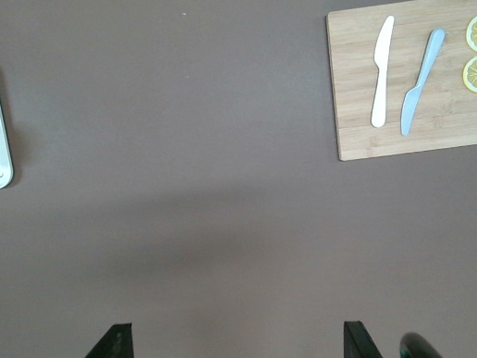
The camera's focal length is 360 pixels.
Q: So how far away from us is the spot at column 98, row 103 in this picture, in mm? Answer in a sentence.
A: The distance from the camera to the spot at column 98, row 103 is 627 millimetres.
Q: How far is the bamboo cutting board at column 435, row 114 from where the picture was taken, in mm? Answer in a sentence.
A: The distance between the lens and the bamboo cutting board at column 435, row 114 is 579 millimetres.
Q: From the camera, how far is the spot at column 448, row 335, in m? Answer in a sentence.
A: From the lens, the spot at column 448, row 335 is about 0.637 metres away.
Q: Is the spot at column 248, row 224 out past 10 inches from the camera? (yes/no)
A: Yes
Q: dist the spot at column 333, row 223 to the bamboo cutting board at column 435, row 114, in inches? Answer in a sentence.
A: Measured in 3D, the distance from the spot at column 333, row 223 to the bamboo cutting board at column 435, row 114 is 9.9 inches.
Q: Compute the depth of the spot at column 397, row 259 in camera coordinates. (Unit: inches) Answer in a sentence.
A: Measured from the camera, the spot at column 397, row 259 is 24.6 inches away.
